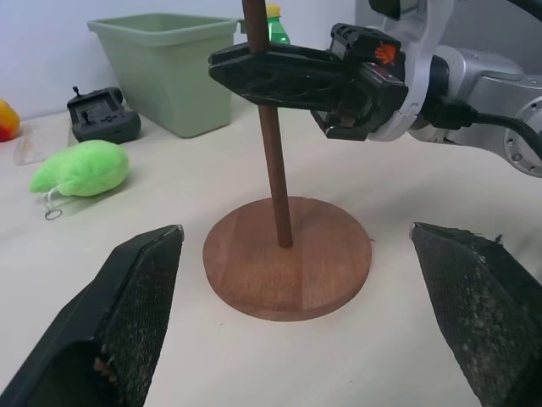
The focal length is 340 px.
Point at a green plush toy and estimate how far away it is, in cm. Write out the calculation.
Location: (81, 167)
Edges: (39, 168), (128, 168)
Span in the image = 128 - 39 = 89 px
True span ≈ 9.4 cm
Distance from the camera = focal length × true span / span in the image = 340 × 9.4 / 89 = 35.9 cm
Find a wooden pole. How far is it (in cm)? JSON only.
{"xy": [273, 153], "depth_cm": 21.5}
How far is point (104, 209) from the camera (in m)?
0.353
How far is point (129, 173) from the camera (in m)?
0.415
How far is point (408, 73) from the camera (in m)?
0.182
